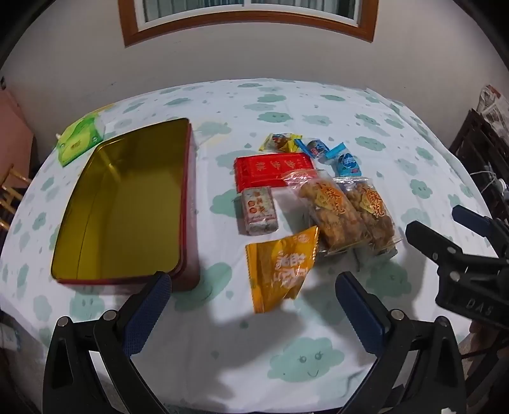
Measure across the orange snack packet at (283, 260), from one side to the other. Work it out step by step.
Real size ~ 5.3 cm
Edge pixels: (278, 239), (294, 298)
Size in pixels = sqrt((294 - 278)**2 + (298 - 239)**2) = 61 px
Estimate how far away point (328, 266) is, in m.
0.185
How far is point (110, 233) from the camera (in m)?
0.206
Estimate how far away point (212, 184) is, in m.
0.247
